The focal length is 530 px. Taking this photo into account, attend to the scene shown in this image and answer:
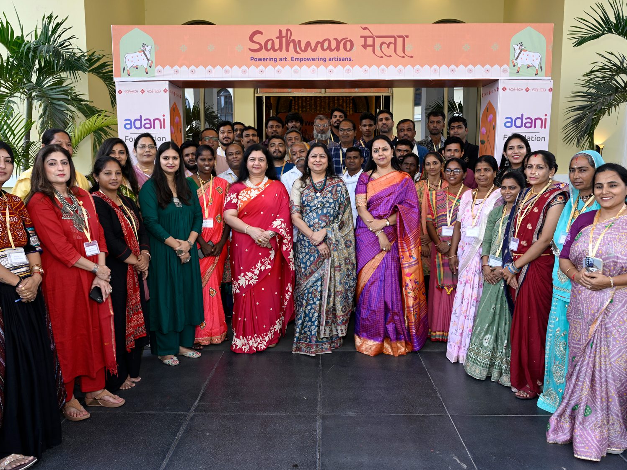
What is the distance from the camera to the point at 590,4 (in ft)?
23.2

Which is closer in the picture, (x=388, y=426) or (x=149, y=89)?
(x=388, y=426)

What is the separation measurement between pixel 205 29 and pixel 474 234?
3480 mm

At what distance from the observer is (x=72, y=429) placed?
299cm

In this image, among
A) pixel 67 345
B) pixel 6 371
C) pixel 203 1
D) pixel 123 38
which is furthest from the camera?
pixel 203 1

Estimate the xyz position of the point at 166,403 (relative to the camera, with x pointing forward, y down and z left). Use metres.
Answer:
(3.32, 1.07, 0.93)

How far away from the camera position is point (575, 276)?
9.41 ft

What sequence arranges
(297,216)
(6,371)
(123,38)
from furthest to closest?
(123,38) → (297,216) → (6,371)

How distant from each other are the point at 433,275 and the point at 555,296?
54.0 inches

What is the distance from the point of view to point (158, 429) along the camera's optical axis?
299 centimetres

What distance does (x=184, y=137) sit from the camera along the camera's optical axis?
662cm

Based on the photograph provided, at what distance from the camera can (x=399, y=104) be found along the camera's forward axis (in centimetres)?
1021

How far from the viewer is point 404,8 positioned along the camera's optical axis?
972 cm

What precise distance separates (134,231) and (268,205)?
43.0 inches

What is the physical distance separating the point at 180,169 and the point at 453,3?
7.80 metres

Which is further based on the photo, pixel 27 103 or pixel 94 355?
pixel 27 103

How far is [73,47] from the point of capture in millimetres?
6828

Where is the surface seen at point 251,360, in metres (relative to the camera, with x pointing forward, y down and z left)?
(4.10, 0.97, 0.48)

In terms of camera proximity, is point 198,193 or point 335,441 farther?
point 198,193

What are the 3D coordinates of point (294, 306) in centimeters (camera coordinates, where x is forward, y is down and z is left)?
(438, 59, 16)

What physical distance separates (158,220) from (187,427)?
5.06ft

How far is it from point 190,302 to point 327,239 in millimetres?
1162

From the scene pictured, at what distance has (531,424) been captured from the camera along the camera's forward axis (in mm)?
3111
